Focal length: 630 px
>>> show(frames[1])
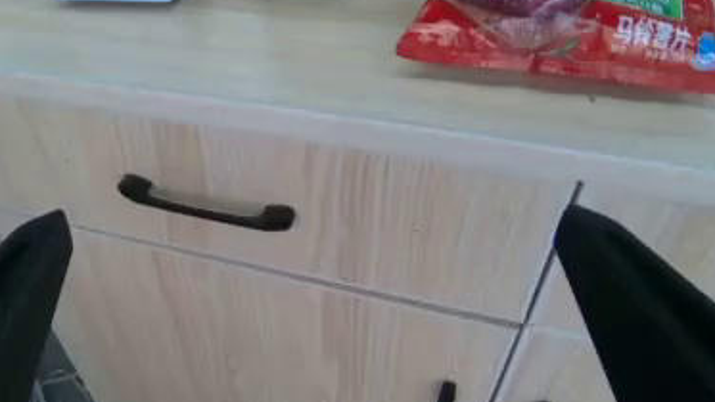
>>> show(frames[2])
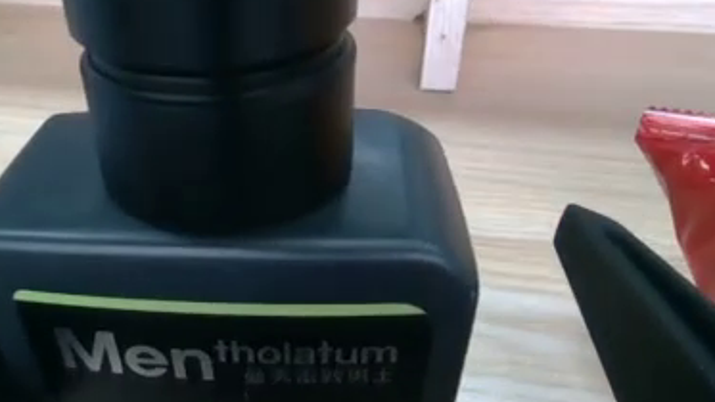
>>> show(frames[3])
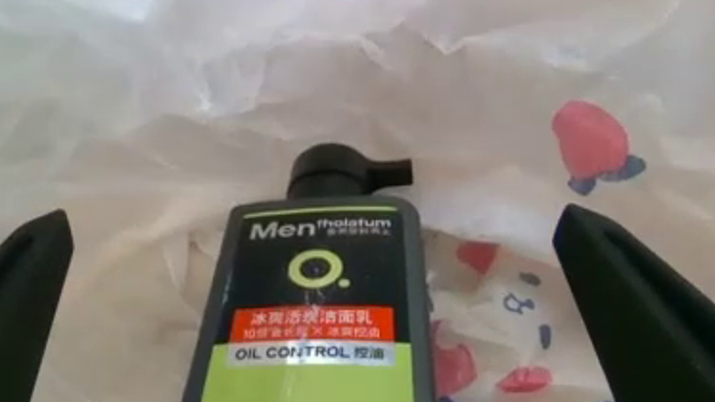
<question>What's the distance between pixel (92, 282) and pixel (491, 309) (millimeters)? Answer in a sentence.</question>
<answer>A string stretched from pixel (92, 282) to pixel (491, 309) would measure 131 millimetres.</answer>
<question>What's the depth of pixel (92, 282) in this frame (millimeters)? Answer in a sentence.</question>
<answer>Pixel (92, 282) is at a depth of 201 millimetres.</answer>
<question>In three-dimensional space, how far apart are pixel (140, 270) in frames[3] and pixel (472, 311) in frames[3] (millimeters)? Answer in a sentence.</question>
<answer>The actual distance between pixel (140, 270) in frames[3] and pixel (472, 311) in frames[3] is close to 111 millimetres.</answer>
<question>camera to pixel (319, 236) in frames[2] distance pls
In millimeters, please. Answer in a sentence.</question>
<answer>Pixel (319, 236) in frames[2] is at a depth of 67 millimetres.</answer>
